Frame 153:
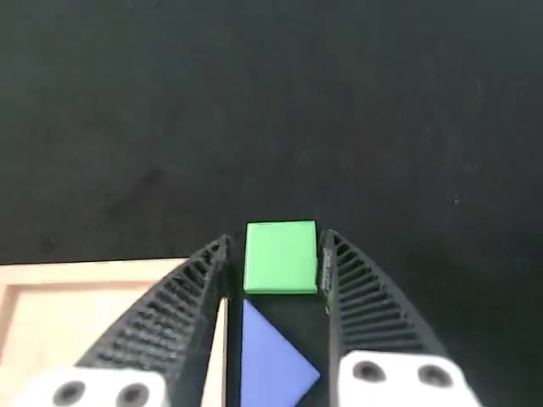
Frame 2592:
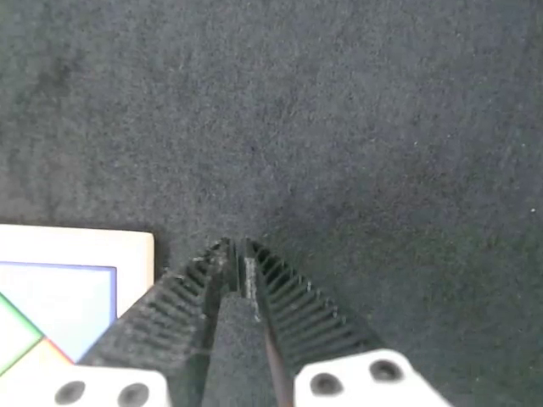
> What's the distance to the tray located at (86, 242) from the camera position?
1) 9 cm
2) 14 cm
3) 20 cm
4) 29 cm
2)
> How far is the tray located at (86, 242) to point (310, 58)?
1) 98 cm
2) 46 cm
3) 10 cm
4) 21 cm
3)
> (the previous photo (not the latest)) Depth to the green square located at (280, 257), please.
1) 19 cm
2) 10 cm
1)
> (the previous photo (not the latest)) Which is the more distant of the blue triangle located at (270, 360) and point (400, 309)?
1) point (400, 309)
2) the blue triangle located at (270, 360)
2)
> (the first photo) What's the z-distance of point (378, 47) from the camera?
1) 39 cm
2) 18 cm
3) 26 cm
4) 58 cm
3)
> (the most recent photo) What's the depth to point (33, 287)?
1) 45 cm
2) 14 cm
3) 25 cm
2)
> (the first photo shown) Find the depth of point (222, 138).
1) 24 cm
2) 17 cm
1)
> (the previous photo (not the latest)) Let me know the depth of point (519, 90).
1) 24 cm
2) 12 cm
1)
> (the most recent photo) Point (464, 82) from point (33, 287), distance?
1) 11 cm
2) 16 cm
2)
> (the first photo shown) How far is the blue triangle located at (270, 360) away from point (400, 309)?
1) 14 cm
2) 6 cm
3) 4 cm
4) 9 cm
4)
